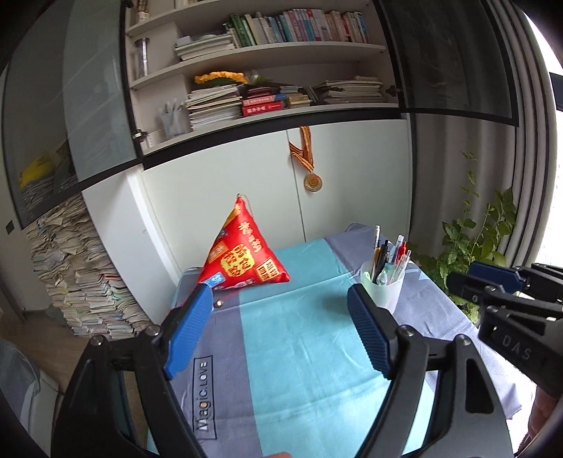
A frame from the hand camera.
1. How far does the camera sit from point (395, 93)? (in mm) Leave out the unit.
674
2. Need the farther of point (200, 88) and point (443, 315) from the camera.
point (200, 88)
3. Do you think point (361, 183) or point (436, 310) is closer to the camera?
point (436, 310)
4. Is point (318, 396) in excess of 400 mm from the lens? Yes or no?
no
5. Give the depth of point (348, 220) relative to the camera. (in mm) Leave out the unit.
849
